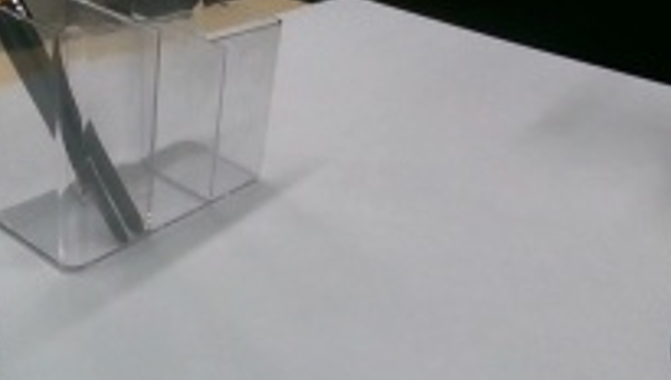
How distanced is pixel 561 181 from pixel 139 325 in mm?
273

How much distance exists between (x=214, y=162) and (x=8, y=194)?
9.3 cm

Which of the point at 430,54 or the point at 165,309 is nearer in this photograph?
the point at 165,309

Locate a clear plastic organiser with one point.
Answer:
(129, 103)

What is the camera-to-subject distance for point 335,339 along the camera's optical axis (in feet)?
0.902

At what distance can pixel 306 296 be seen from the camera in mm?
295

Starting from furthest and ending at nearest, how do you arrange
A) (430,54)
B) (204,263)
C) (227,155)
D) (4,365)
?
(430,54) > (227,155) > (204,263) > (4,365)

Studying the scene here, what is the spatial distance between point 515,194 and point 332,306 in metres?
0.161

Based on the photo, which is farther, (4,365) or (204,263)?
(204,263)

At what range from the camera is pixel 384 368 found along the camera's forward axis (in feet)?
0.871

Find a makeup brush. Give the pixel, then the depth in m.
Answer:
(24, 57), 0.244 m

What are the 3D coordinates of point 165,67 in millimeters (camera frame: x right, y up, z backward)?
(-68, 49, -275)

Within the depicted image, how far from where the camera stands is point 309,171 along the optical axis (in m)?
0.392

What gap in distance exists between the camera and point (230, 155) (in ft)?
1.116

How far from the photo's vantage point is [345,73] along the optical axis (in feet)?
1.761

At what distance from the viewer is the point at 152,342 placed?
25.5 cm

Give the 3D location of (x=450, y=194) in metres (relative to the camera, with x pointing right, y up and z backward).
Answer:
(0.061, -0.003, -0.396)

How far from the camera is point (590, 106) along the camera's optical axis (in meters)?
0.558

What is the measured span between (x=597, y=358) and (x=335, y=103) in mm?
252
